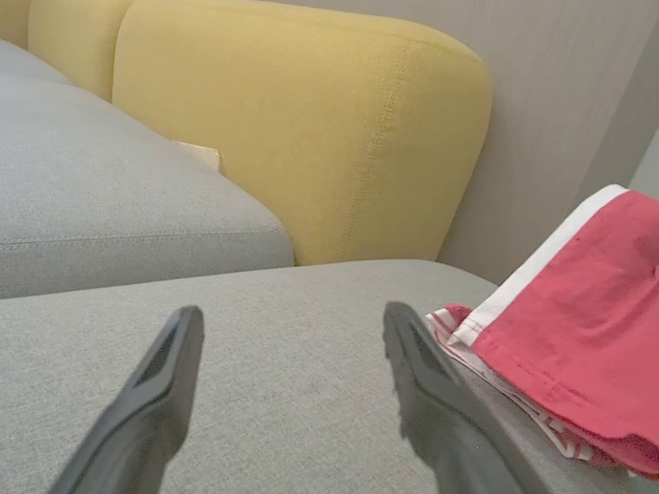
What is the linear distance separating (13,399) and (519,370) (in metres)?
0.326

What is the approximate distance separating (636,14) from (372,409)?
2.475 ft

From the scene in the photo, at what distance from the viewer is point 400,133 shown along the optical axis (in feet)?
2.388

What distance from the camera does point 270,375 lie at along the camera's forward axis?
1.001 ft

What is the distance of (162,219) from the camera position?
24.35 inches

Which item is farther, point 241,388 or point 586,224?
point 586,224

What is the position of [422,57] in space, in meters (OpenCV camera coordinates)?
(0.135, -0.278, 0.717)

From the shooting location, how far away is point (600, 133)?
76.8 cm

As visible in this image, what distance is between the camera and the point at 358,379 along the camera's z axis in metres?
0.329

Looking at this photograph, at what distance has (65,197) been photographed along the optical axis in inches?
22.36

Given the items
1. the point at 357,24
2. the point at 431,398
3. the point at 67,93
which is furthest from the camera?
the point at 67,93

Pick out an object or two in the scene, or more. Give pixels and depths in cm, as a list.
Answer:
- yellow backrest (298, 107): 81.4 cm
- garment (595, 336): 33.6 cm
- wooden panel (539, 40): 83.5 cm

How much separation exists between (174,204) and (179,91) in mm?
585

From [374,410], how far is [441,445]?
0.240 meters

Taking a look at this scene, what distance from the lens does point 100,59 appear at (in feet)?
4.839

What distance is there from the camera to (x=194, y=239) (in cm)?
63.1

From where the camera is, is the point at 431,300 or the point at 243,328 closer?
the point at 243,328

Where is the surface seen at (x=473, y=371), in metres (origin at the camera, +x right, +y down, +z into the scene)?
(0.116, 0.101, 0.382)
